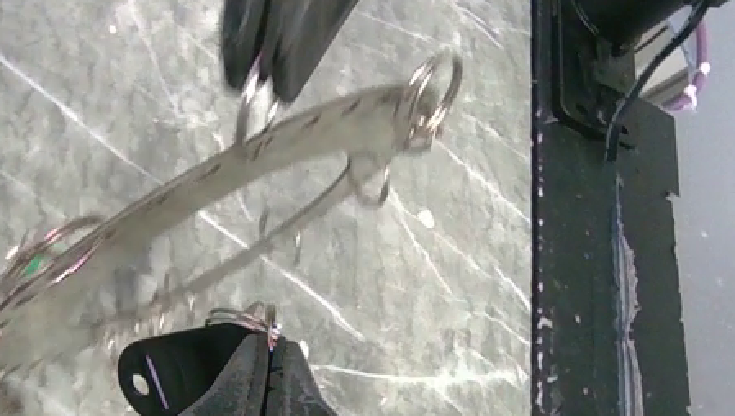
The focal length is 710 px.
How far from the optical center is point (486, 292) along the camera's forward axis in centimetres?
38.4

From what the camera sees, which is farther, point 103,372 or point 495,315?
point 495,315

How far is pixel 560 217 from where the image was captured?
0.43 metres

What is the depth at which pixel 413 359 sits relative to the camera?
34.4cm

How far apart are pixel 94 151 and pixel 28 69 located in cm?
4.5

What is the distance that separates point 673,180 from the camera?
50.4 centimetres

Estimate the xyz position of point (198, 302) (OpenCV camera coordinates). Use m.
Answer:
(-0.073, 0.040, 0.297)

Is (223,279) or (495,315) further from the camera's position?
(495,315)

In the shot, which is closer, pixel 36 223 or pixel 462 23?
pixel 36 223

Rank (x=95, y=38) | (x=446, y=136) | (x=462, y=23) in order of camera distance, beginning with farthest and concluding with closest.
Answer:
(x=462, y=23), (x=446, y=136), (x=95, y=38)

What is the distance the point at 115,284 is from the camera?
0.930 ft

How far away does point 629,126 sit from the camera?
1.621ft

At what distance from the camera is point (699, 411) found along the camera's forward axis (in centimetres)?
43.2

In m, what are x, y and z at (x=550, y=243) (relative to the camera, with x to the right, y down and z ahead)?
(0.106, 0.021, 0.423)

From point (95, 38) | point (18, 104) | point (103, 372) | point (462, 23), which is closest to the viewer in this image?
point (103, 372)

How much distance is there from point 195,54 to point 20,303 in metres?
0.15

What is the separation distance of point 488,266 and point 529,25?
187 millimetres

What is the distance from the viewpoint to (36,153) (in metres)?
0.29

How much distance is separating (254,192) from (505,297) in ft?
0.49

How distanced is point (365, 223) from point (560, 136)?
0.17m

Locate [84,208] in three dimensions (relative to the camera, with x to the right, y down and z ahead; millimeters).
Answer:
(-118, 0, 287)

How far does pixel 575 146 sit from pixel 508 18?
9.5 cm

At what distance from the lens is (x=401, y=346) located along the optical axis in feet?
1.13
